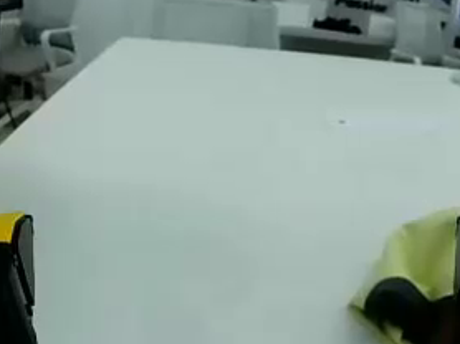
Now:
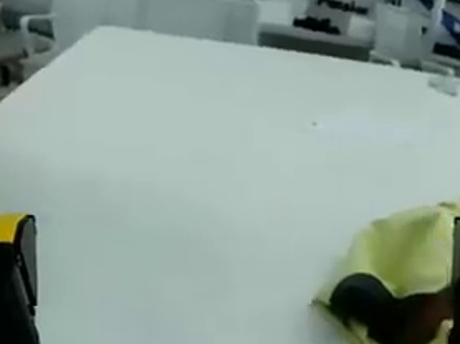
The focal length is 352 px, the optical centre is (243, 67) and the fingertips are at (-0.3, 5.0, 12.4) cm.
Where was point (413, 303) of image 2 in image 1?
[446, 305]
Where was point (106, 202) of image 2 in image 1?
[134, 213]
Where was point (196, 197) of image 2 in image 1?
[225, 206]
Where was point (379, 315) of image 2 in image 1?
[414, 317]
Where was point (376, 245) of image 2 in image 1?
[409, 248]
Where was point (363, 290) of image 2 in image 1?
[397, 294]
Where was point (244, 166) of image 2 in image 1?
[272, 173]
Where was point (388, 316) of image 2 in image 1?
[422, 319]
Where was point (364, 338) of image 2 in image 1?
[399, 340]
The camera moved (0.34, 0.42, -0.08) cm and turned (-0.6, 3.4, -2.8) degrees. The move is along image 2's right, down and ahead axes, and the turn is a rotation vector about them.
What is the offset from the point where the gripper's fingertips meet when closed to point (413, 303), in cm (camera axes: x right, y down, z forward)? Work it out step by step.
In image 1: (446, 305)
Lens distortion: too large to triangulate
Depth by eye ≈ 14.8 cm
Right of the camera ≈ 9.6 cm
Down from the camera ≈ 13.4 cm
Offset = (right, down, depth) - fingertips = (9.6, 13.4, 14.8) - (-0.3, 5.0, 12.4) = (9.9, 8.4, 2.4) cm
If I closed now, would that point be between the fingertips? no
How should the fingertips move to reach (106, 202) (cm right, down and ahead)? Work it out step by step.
In image 1: (134, 213)
Lens distortion: too large to triangulate
Depth by eye ≈ 27.3 cm
Right of the camera ≈ -11.9 cm
Down from the camera ≈ 11.8 cm
Offset = (right, down, depth) - fingertips = (-11.9, 11.8, 27.3) - (-0.3, 5.0, 12.4) = (-11.6, 6.8, 14.9) cm
If I closed now, would that point be between the fingertips? no
